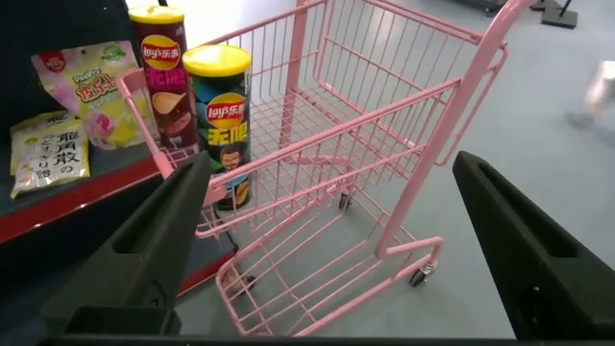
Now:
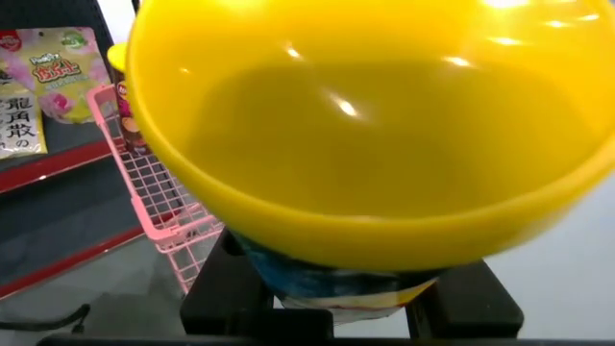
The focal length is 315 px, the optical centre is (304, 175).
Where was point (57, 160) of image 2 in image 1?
[99, 183]
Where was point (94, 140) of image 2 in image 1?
[139, 160]
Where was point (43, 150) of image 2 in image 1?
[86, 174]
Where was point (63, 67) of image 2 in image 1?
[104, 83]
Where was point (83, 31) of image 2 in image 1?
[121, 43]
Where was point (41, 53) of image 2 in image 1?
[83, 70]
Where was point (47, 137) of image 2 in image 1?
[91, 164]
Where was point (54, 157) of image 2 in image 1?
[96, 180]
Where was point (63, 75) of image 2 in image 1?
[104, 92]
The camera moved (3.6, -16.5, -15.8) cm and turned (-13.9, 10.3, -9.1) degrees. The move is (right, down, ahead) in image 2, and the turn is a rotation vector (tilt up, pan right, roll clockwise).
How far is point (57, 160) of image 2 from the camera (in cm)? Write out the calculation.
Same point in image 1: (99, 183)
Lens distortion: small
Corrected for the turn = (99, 183) rotated by (13.9, -10.3, 9.1) degrees = (4, 56)
Disparity in y = 56 - 160 = -104 px
Pixels from centre = 56 - 175 = -119 px
Depth = (focal length * move down - pixels from centre * move ahead) / disparity = (315 * (-16.5) - (-119) * (-15.8)) / (-104) = (-5197.5 - 1880.2) / (-104) = -7077.7 / (-104) = 68.1 cm
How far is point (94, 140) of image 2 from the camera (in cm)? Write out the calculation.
Same point in image 1: (139, 160)
Lens distortion: small
Corrected for the turn = (139, 160) rotated by (13.9, -10.3, 9.1) degrees = (58, 37)
Disparity in y = 37 - 140 = -103 px
Pixels from centre = 37 - 175 = -138 px
Depth = (focal length * move down - pixels from centre * move ahead) / disparity = (315 * (-16.5) - (-138) * (-15.8)) / (-103) = (-5197.5 - 2180.4) / (-103) = -7377.9 / (-103) = 71.6 cm
